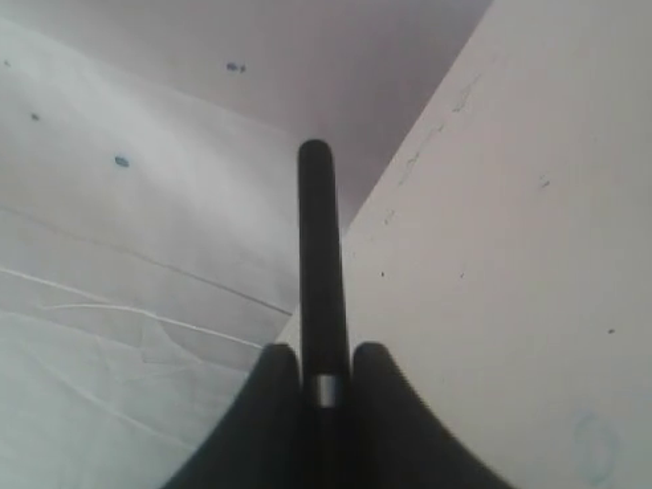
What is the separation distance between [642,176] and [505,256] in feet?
0.197

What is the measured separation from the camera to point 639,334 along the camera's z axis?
0.175 meters

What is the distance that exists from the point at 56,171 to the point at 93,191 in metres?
0.030

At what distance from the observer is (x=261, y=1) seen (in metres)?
0.405

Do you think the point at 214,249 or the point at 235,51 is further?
the point at 214,249

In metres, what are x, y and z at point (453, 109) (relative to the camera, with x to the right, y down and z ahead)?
(0.064, -0.067, 0.325)

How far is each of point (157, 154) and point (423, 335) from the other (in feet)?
0.907

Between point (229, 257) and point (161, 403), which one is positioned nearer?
point (229, 257)

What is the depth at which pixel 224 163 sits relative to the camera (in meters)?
0.474

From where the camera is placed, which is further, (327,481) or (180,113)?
(180,113)

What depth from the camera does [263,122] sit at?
1.485 feet

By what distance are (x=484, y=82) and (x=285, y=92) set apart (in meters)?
0.171

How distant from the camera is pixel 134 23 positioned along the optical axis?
0.411 metres

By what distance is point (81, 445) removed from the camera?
671 millimetres

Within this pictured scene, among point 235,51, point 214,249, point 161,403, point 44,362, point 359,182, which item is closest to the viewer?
point 235,51

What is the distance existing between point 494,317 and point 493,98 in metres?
0.109

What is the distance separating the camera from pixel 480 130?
0.958 ft

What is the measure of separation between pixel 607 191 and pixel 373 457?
14.7cm

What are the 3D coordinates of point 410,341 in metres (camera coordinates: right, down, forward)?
(0.036, 0.041, 0.283)

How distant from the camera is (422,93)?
0.448 metres

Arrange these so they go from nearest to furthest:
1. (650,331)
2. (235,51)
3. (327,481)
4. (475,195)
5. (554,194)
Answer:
(327,481) → (650,331) → (554,194) → (475,195) → (235,51)

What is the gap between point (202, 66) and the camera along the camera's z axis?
42.8 centimetres

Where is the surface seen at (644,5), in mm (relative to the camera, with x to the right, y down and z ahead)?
(106, -80, 219)
